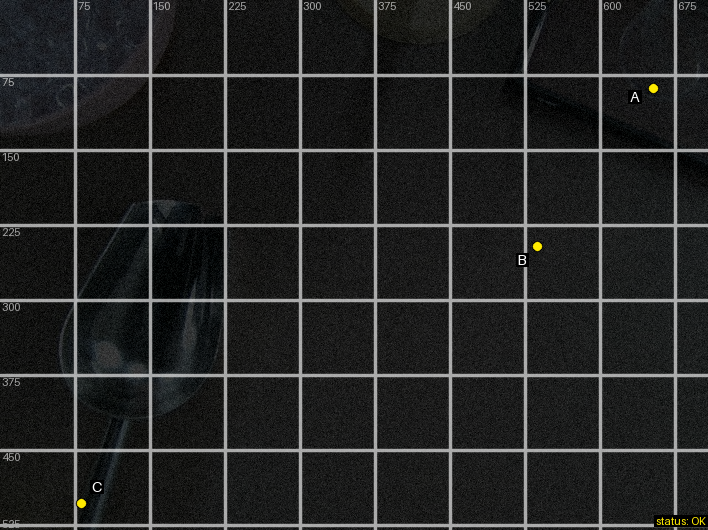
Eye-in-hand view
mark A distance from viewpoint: 0.380 m
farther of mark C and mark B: mark B
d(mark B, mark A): 0.146 m
